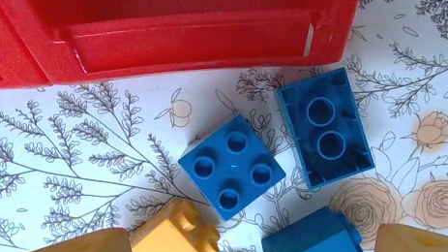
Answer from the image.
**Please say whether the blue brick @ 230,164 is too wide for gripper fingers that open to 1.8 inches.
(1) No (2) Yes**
1

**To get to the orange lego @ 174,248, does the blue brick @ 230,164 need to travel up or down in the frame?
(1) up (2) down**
2

